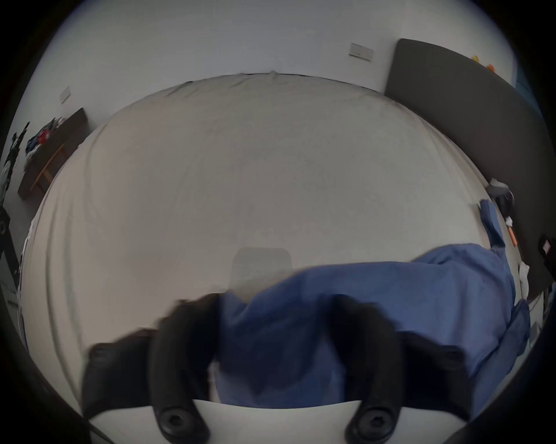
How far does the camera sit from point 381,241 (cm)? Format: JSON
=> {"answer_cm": 13.8}
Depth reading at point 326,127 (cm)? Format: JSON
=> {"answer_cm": 26.1}
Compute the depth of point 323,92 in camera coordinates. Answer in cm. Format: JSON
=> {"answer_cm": 44.4}
